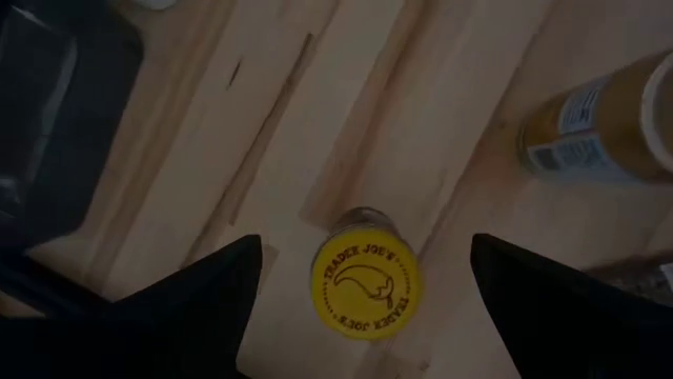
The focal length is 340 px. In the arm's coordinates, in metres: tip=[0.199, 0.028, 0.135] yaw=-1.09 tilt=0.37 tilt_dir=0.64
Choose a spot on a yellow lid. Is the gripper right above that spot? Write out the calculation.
Yellow lid: pixel (365, 280)
Spot straight below the gripper: (367, 239)
Offset right in the picture: about -0.002 m
Offset up in the picture: about -0.018 m
Picture right, in the arm's axes = (cos(yaw), sin(yaw)) = (cos(-1.09), sin(-1.09)) = (0.462, -0.887)
Picture up, in the arm's axes = (-sin(yaw), cos(yaw)) = (0.887, 0.462)
Move = offset right * picture right + offset up * picture up = -0.002 * (0.462, -0.887) + (-0.018) * (0.887, 0.462) = (-0.017, -0.007) m
Goal = tip + move = (0.199, 0.028) + (-0.017, -0.007) = (0.182, 0.021) m
Length of the move = sqrt((-0.017)^2 + (-0.007)^2) = 0.018 m
Lined up (within 0.02 m)? 0.018 < 0.02, so yes
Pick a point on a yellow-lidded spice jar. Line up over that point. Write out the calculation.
Yellow-lidded spice jar: pixel (596, 135)
Spot straight below the gripper: (367, 239)
Offset right in the picture: about 0.107 m
Offset up in the picture: about 0.047 m
Picture right, in the arm's axes = (cos(yaw), sin(yaw)) = (cos(-1.09), sin(-1.09)) = (0.462, -0.887)
Picture up, in the arm's axes = (-sin(yaw), cos(yaw)) = (0.887, 0.462)
Move = offset right * picture right + offset up * picture up = 0.107 * (0.462, -0.887) + 0.047 * (0.887, 0.462) = (0.091, -0.073) m
Goal = tip + move = (0.199, 0.028) + (0.091, -0.073) = (0.290, -0.045) m
Length of the move = sqrt(0.091^2 + (-0.073)^2) = 0.117 m
Lined up before the move (within 0.02 m)? 0.117 >= 0.02, so no
